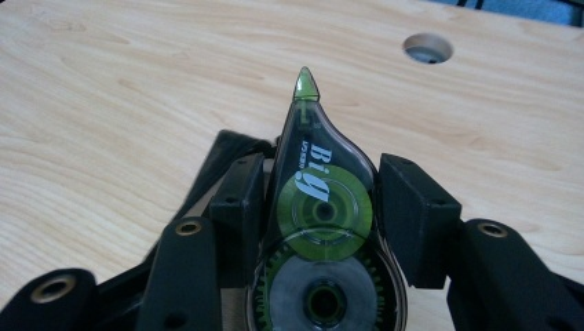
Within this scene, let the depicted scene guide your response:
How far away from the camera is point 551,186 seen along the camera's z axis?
0.222 m

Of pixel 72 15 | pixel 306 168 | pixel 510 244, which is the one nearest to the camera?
pixel 510 244

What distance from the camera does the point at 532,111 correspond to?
259 mm

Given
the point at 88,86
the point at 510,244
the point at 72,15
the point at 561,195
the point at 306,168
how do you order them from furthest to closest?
1. the point at 72,15
2. the point at 88,86
3. the point at 561,195
4. the point at 306,168
5. the point at 510,244

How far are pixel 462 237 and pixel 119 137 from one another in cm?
28.6

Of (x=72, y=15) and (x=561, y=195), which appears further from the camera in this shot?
(x=72, y=15)

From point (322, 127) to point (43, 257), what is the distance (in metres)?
0.241

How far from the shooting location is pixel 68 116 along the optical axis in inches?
11.40

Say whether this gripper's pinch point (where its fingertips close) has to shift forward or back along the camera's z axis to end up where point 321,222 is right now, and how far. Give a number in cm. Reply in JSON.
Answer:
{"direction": "back", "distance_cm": 3.1}

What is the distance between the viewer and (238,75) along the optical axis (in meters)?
0.305

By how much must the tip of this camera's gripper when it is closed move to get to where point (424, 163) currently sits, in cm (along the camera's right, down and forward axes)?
(9.8, -0.8, 12.6)

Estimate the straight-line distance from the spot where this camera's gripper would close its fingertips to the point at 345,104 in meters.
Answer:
0.180

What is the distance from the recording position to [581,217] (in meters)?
0.209

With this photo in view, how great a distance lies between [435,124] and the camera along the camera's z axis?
257mm

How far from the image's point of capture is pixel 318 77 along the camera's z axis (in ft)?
0.971

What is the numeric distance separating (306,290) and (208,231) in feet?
0.101

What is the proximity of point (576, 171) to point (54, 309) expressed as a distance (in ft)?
1.024

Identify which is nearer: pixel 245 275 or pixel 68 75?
pixel 245 275

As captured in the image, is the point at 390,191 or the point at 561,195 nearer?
the point at 390,191

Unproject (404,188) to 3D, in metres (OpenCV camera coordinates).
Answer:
(0.030, 0.006, 0.081)

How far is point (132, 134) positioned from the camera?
0.273 metres

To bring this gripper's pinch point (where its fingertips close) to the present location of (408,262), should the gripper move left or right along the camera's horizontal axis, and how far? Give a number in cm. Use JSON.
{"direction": "right", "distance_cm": 2.1}

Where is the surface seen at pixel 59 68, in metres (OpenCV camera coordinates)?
(-0.257, -0.108, 0.330)

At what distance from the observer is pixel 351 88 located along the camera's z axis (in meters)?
0.285

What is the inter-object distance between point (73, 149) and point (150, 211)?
0.351 feet

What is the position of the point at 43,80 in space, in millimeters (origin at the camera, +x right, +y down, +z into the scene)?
(-267, -91, 320)

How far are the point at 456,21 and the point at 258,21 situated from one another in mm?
224
